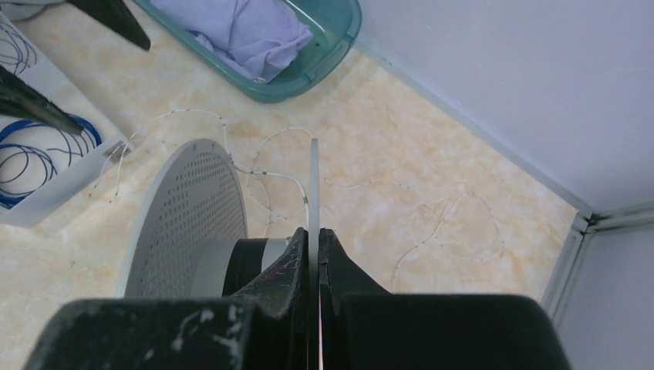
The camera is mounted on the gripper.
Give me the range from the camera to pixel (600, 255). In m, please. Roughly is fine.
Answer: 0.59 m
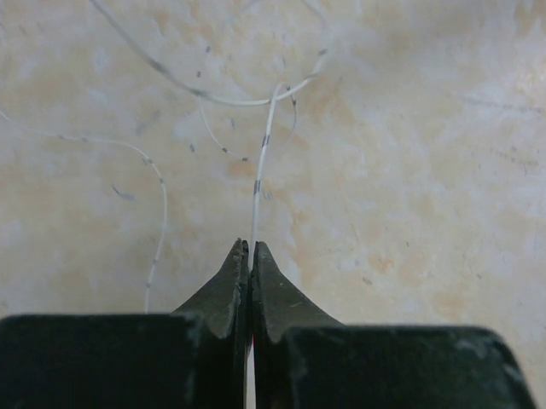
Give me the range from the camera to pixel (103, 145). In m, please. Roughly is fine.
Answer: 0.26 m
